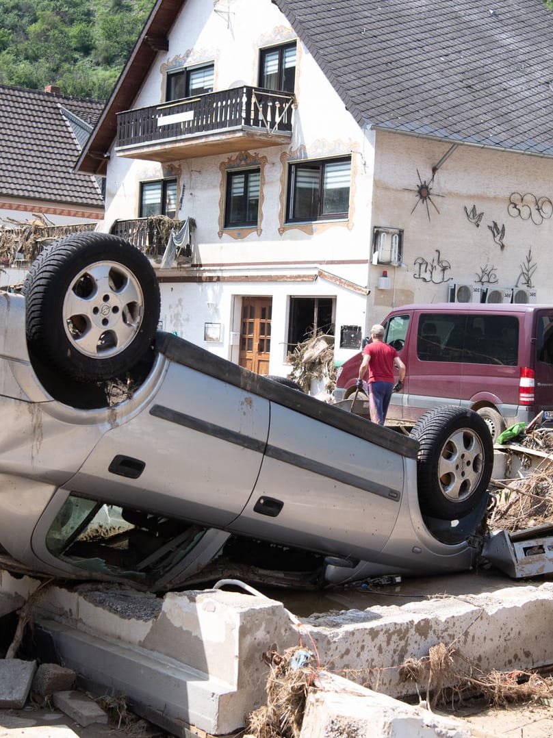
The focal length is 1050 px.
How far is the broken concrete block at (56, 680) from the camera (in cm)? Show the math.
Opposite edges: (32, 681), (76, 681)
Real span ≈ 22.1 cm
Apparent span = 76 - 32 = 44 px
Depth = focal length · real span / apparent span = 1050 · 22.1 / 44 = 527.4 cm
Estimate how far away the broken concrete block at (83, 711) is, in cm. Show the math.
Opposite edges: (57, 691), (104, 724)
Real span ≈ 27.9 cm
Apparent span = √((104 - 57)² + (724 - 691)²) = 57 px
Depth = focal length · real span / apparent span = 1050 · 27.9 / 57 = 513.9 cm
